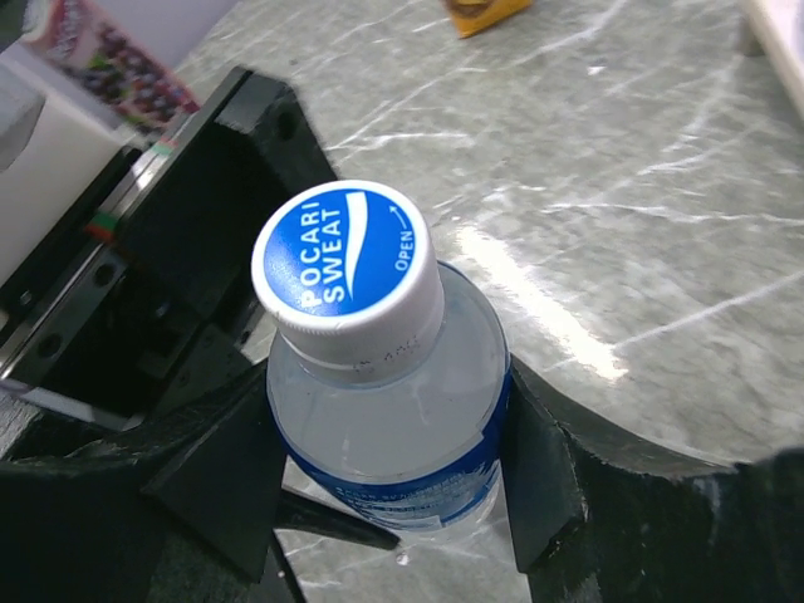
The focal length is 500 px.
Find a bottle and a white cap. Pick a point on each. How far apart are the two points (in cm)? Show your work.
Bottle: pixel (390, 361), depth ≈ 8.8 cm
White cap: pixel (344, 269), depth ≈ 8.1 cm
Offset in the image plane ≈ 1.7 cm
Depth offset = 8.8 − 8.1 = 0.7 cm
Distance = √(offset in the image plane² + depth offset²) = √(1.7² + 0.7²) = 1.8 cm
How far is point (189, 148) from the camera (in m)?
0.122
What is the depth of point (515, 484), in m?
0.110
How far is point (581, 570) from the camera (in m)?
0.070
